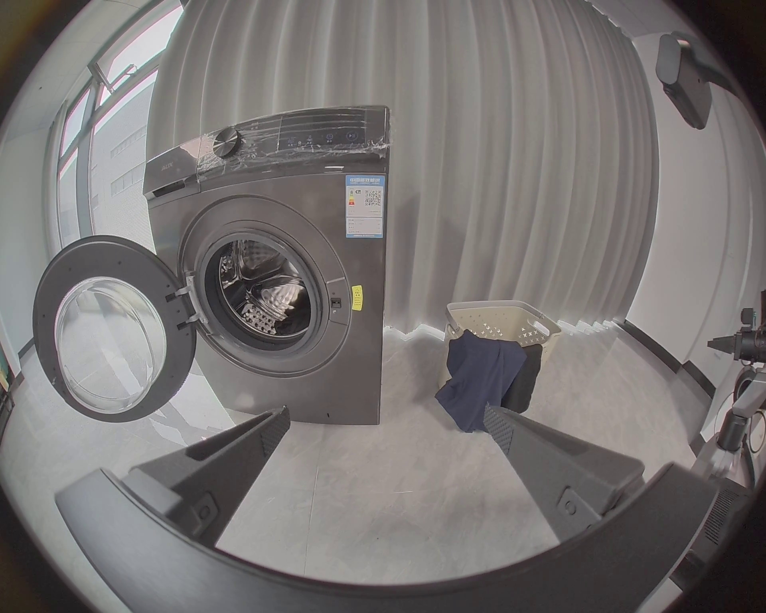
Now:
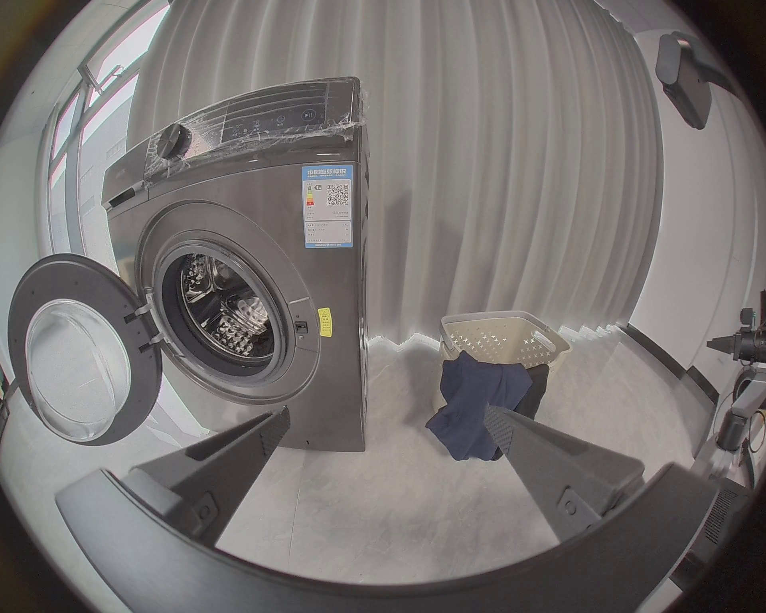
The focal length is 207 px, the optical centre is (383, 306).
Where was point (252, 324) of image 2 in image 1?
[274, 312]
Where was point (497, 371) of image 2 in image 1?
[496, 345]
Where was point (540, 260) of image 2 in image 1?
[537, 257]
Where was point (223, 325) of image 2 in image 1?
[248, 311]
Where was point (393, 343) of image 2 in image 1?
[401, 333]
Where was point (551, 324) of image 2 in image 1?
[548, 314]
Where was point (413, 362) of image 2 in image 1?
[420, 350]
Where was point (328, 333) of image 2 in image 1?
[359, 307]
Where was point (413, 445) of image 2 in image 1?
[422, 420]
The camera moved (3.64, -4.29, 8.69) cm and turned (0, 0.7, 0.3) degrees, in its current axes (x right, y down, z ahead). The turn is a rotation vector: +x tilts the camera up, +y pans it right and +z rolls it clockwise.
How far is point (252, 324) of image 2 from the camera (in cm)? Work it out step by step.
Same point in image 1: (274, 312)
Lens distortion: too large to triangulate
Depth by eye ≈ 67.5 cm
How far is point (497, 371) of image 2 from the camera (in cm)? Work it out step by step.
Same point in image 1: (496, 345)
Lens distortion: too large to triangulate
Depth by eye ≈ 40.1 cm
